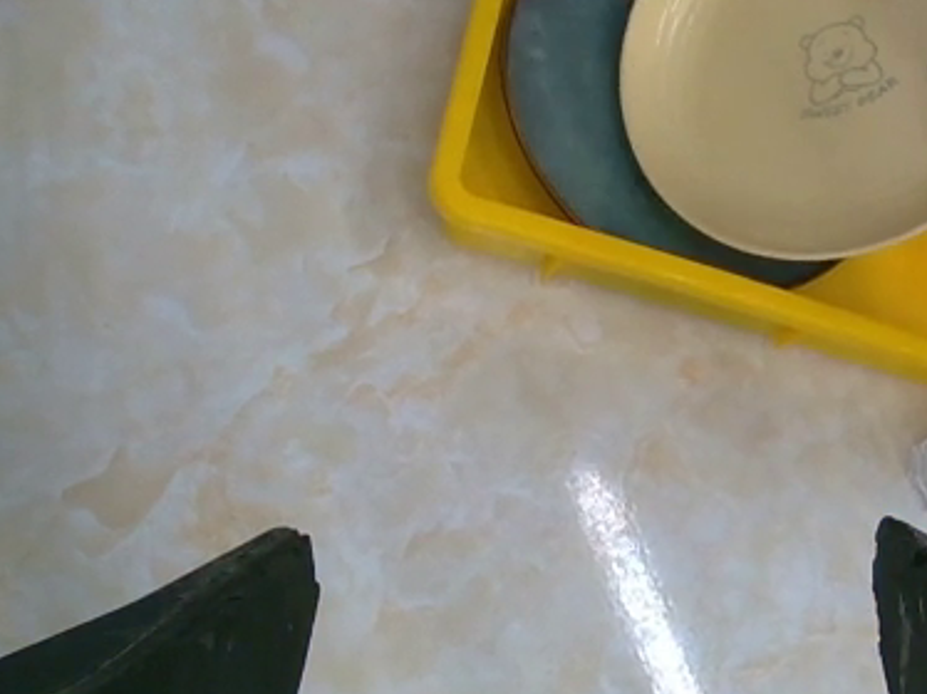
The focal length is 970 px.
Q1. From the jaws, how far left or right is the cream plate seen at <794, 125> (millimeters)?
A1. The side offset from the fingertips to the cream plate seen at <794, 125> works out to 96 mm to the right.

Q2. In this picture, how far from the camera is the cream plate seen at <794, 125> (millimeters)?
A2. The cream plate seen at <794, 125> sits 460 mm from the camera.

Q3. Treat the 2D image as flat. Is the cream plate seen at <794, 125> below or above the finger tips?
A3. In the 2D image, the cream plate seen at <794, 125> is above the finger tips.

